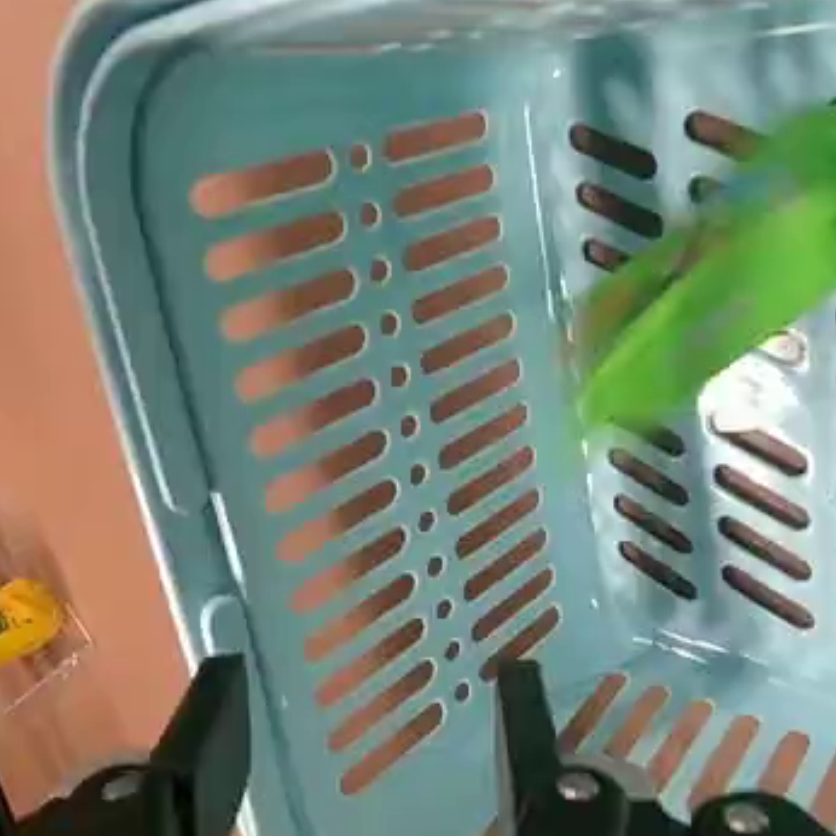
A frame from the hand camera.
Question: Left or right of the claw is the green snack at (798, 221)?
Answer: I'd say right.

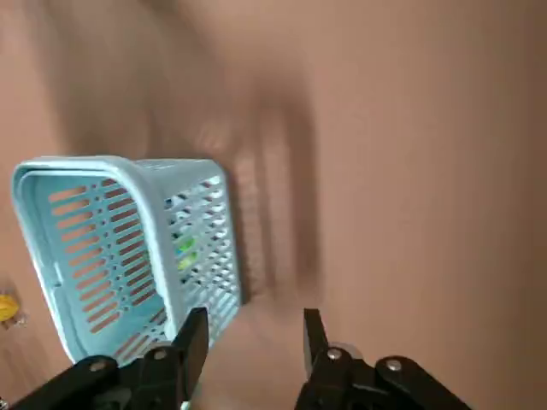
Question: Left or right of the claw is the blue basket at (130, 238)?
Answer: I'd say left.

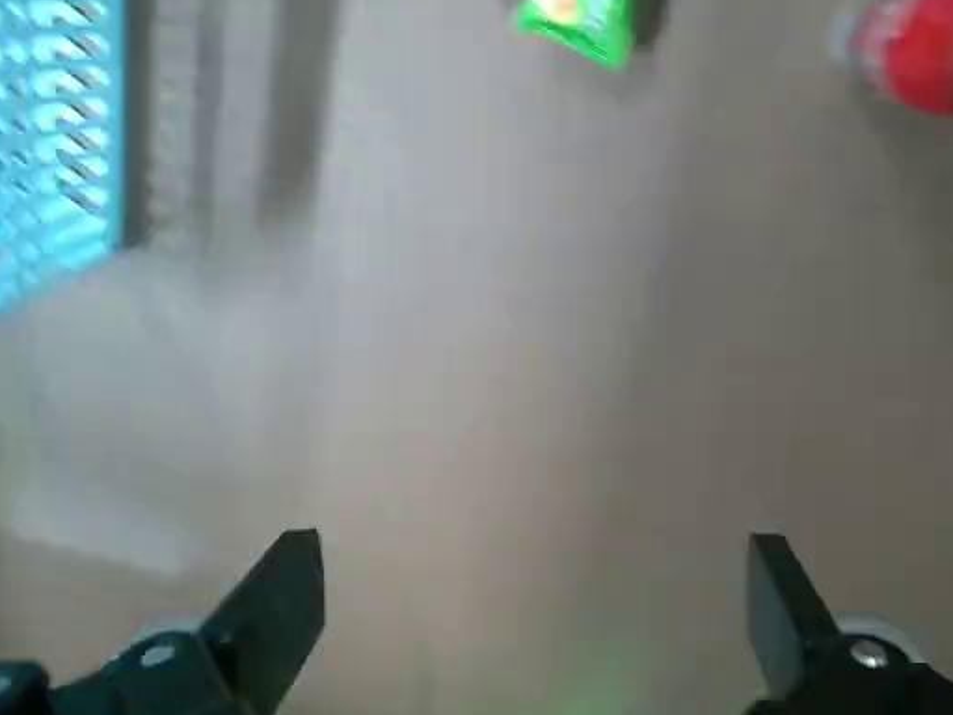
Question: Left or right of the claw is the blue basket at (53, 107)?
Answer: I'd say left.

